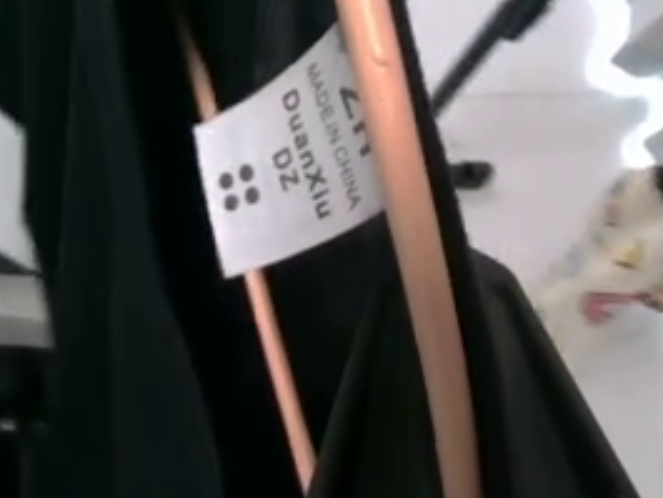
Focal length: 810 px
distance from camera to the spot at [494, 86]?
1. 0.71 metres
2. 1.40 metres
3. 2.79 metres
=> 2. 1.40 metres
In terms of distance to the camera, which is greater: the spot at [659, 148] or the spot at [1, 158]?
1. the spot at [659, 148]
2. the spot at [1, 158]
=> 1. the spot at [659, 148]
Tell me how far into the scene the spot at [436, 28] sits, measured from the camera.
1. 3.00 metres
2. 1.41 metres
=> 2. 1.41 metres
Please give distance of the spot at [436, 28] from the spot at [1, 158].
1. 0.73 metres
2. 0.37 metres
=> 1. 0.73 metres
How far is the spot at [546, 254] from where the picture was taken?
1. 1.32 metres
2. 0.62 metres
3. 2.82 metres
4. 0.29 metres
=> 1. 1.32 metres
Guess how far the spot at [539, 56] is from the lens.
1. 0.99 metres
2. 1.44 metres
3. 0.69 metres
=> 2. 1.44 metres
